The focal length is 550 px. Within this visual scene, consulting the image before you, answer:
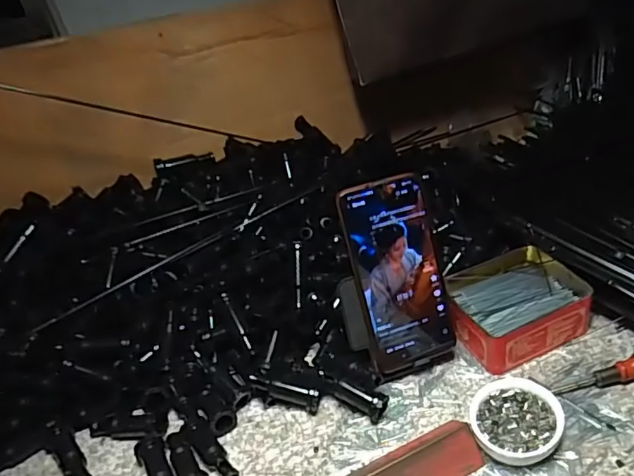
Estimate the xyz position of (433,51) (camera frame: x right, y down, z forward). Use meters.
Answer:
(0.134, -0.212, 0.630)

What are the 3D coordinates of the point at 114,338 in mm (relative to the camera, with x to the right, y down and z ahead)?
(-192, 98, 562)

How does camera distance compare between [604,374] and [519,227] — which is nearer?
[604,374]

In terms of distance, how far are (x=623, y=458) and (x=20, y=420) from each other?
0.516m

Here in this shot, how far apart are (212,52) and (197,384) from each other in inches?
14.15

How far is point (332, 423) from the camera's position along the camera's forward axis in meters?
0.477

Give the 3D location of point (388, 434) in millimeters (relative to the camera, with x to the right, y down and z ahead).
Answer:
(61, 167, 455)

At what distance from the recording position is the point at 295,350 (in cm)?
53.3

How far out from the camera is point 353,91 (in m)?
0.708

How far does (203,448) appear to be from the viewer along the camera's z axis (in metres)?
0.467

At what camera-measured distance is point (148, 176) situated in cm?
68.0

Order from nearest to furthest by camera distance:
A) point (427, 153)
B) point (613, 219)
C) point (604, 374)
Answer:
point (604, 374), point (613, 219), point (427, 153)

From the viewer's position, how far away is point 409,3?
602mm

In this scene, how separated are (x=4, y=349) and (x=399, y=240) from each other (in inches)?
15.81

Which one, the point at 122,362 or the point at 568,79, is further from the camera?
the point at 568,79

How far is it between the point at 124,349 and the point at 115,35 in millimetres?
317

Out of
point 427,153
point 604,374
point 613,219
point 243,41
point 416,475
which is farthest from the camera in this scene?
point 427,153

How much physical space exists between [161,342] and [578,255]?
16.14 inches

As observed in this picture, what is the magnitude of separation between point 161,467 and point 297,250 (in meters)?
0.225

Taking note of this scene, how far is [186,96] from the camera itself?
2.150ft

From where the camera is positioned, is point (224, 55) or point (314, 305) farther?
point (224, 55)

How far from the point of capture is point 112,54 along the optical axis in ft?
2.024

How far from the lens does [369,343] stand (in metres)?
0.488
